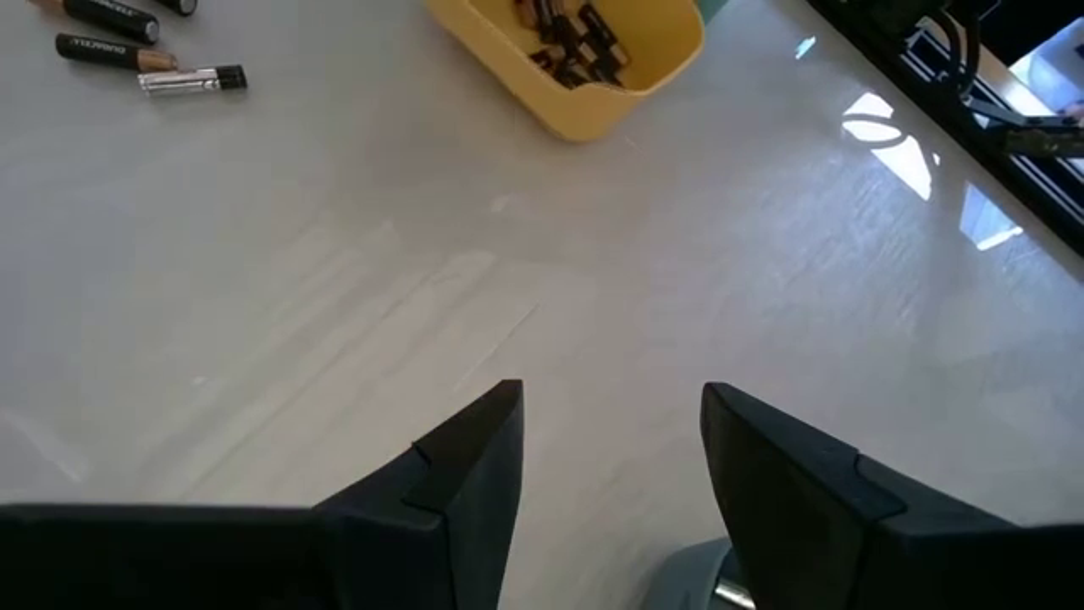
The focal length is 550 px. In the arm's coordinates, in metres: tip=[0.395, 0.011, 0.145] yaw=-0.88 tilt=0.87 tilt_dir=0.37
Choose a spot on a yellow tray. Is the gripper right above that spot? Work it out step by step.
Yellow tray: at (656, 26)
Going straight down, the gripper lands at: (453, 498)
Gap right in the image ≈ 0.091 m
Gap up in the image ≈ 0.271 m
Image right, in the arm's axes = (cos(yaw), sin(yaw)) = (cos(-0.88), sin(-0.88)) = (0.637, -0.771)
Image up, in the arm's axes = (-sin(yaw), cos(yaw)) = (0.771, 0.637)
Move = gap right · image right + gap up · image up = 0.091 · (0.637, -0.771) + 0.271 · (0.771, 0.637) = (0.267, 0.102) m
Goal = tip + move = (0.395, 0.011) + (0.267, 0.102) = (0.662, 0.113) m
Length of the move = √(0.267² + 0.102²) = 0.286 m
Lined up (within 0.02 m)? 0.286 ≥ 0.02, so no
